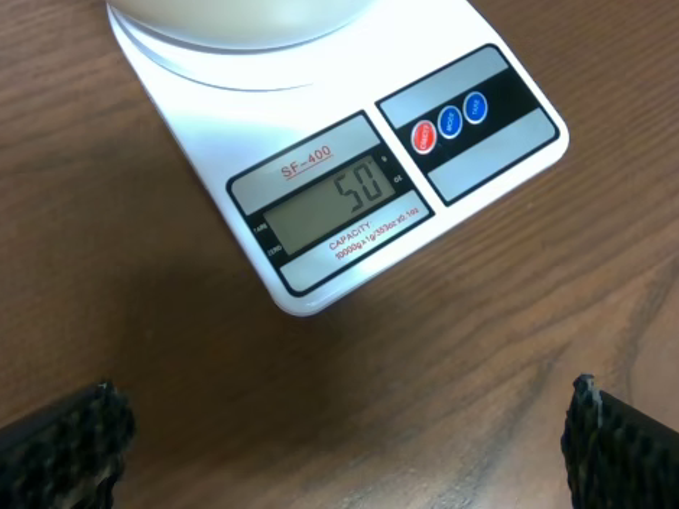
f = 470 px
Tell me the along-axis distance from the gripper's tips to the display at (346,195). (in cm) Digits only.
10.9
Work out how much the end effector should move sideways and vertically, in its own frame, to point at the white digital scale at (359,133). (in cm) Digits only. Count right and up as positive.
[0.4, 2.9]
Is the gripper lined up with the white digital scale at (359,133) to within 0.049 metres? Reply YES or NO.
YES
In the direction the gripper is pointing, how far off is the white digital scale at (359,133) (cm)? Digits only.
12.8
